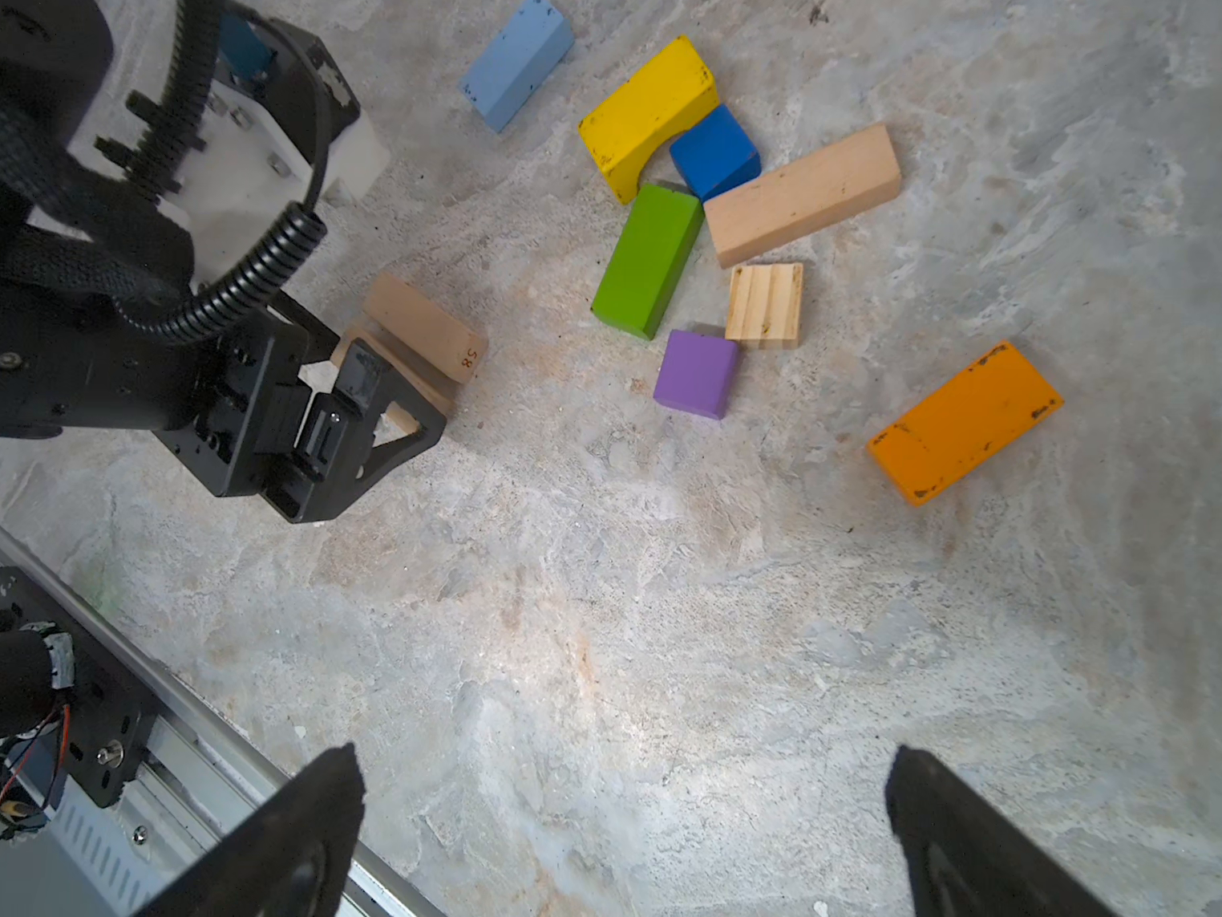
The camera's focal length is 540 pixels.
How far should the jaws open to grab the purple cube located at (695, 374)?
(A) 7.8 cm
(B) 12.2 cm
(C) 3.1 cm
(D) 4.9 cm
C
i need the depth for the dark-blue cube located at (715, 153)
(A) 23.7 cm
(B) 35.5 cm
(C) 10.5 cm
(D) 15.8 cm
A
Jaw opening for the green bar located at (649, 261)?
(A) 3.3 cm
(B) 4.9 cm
A
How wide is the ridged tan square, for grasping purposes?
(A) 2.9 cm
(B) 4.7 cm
A
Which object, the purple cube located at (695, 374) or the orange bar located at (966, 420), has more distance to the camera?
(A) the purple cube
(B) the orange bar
A
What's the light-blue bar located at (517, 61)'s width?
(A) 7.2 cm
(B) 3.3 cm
B
